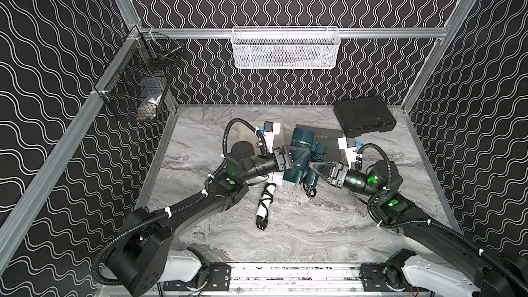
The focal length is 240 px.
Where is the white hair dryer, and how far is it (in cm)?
(261, 219), 86.0 cm
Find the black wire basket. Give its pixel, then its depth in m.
(144, 68), 1.020 m
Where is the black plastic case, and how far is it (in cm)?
(360, 115), 111.8 cm
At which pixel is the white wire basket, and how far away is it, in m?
(246, 53), 0.886 m
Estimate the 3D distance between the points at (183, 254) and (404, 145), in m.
0.963
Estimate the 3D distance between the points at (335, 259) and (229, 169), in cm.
48.0
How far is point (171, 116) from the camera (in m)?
1.262
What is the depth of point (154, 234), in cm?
42.6
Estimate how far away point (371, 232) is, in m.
0.851
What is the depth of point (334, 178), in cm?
64.4
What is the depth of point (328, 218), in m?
0.880
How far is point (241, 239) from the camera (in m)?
0.837
